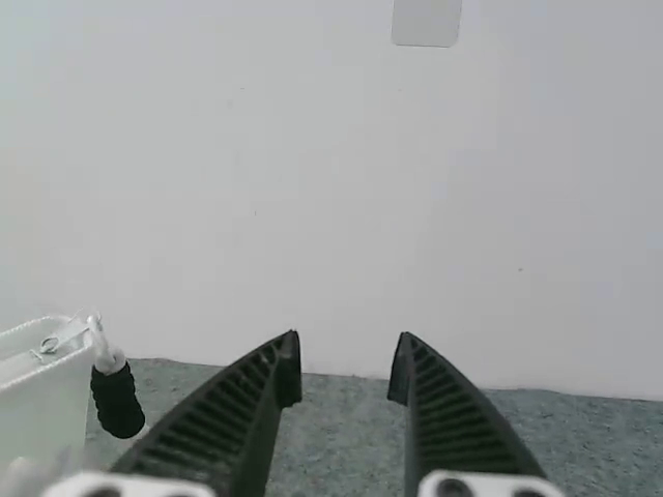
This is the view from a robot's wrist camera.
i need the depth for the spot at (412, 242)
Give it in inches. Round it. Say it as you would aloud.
Seventeen inches

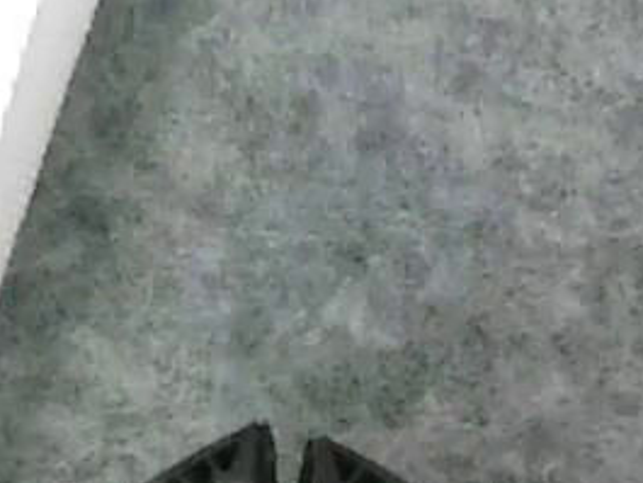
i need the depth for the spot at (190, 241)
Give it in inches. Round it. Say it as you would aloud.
Five inches

